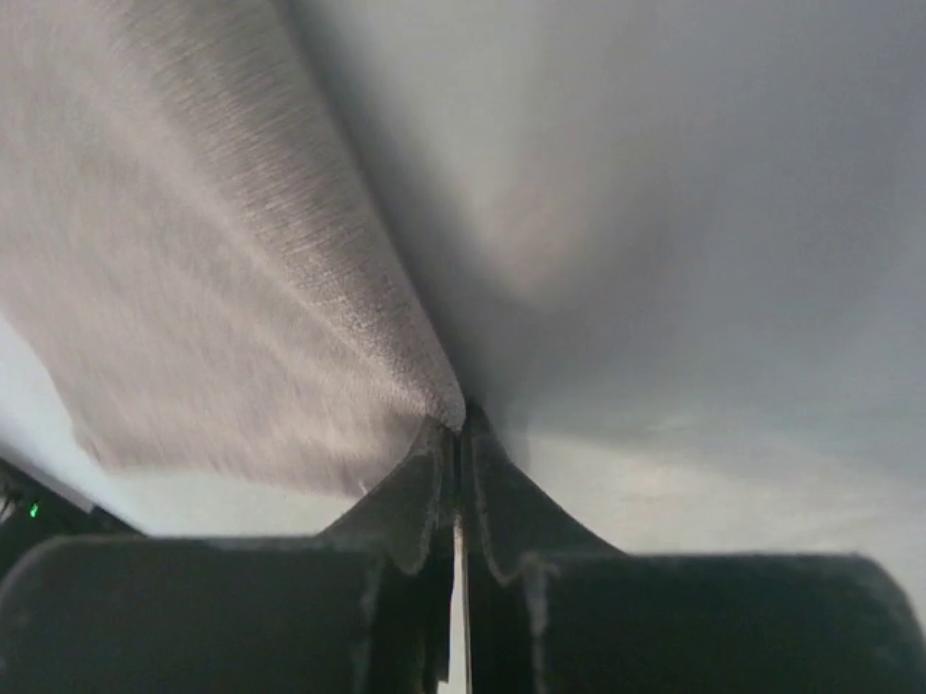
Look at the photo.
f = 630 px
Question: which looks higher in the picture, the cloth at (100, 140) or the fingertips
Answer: the cloth at (100, 140)

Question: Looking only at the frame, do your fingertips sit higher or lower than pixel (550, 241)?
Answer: lower

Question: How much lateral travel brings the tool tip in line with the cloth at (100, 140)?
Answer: left: 9.0 centimeters

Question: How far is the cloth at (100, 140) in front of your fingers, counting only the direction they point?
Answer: 5.8 centimeters

